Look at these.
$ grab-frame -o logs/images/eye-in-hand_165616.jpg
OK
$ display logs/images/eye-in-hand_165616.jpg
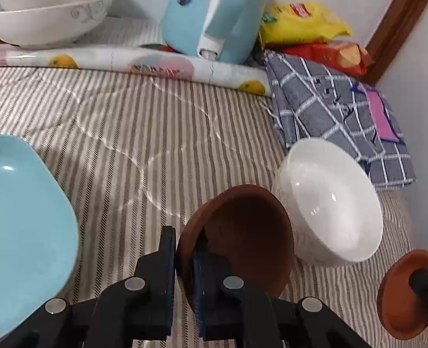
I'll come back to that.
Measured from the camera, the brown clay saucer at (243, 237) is 13.7 cm away.
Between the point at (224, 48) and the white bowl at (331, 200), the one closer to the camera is the white bowl at (331, 200).
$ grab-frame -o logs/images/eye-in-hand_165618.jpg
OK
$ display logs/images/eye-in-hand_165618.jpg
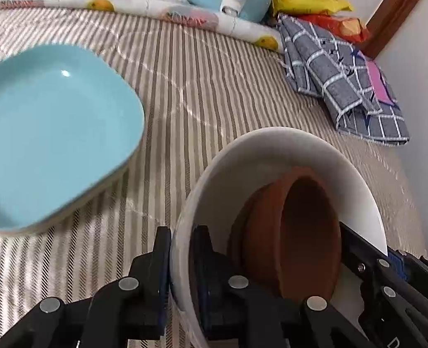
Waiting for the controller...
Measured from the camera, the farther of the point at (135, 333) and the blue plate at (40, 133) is the blue plate at (40, 133).
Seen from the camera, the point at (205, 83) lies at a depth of 26.5 cm.
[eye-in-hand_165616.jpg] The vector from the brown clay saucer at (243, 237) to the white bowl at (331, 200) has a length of 15.5 cm.
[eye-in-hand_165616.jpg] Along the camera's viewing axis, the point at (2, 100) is 20.7 cm out.
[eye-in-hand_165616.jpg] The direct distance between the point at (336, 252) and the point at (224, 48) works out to 28.2 cm.
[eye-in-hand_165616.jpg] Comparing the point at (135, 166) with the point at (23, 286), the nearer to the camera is the point at (23, 286).
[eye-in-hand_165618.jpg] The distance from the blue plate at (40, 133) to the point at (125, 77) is 10.7 cm.
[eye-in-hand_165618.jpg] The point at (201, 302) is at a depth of 7.7 cm.
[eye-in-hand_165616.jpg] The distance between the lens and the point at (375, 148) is 33.1 cm.
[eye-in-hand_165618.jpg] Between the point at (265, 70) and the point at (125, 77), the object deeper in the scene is the point at (265, 70).
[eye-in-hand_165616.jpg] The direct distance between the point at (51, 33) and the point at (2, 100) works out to 10.0 cm.
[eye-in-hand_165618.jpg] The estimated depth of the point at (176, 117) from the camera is 22.7 cm.
